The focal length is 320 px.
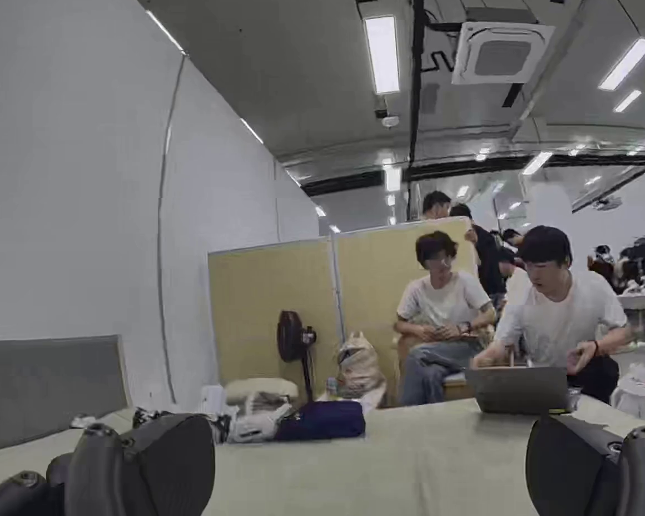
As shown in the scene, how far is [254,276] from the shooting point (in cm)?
236.7

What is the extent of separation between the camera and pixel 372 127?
23.147 feet

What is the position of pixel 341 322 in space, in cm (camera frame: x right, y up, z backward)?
(12.8, -46.0, -222.8)

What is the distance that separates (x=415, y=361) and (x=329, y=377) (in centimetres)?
78.0

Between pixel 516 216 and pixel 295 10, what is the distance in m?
6.72

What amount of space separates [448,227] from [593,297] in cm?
119.5

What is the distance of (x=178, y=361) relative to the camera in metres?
1.93

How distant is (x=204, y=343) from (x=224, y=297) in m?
0.38

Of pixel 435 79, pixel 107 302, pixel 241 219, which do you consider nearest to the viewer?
pixel 107 302

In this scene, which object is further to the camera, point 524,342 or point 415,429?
point 524,342

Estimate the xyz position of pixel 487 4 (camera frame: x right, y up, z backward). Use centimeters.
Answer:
(224.9, 384.3, -325.5)

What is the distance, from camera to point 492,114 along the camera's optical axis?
668.9 cm

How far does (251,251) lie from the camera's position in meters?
2.41

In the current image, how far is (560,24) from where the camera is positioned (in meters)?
2.97

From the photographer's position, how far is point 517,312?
4.195ft

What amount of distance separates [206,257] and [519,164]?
712.5 centimetres

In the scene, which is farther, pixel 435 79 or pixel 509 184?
pixel 509 184

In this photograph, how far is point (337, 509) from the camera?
498 mm

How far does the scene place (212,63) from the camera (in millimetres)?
4782

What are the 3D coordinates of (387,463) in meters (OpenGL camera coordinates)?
(0.147, -0.511, -0.663)

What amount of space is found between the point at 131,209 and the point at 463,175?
24.045 ft

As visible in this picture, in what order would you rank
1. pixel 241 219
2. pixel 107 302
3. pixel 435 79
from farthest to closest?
pixel 435 79 → pixel 241 219 → pixel 107 302

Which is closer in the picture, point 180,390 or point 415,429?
point 415,429
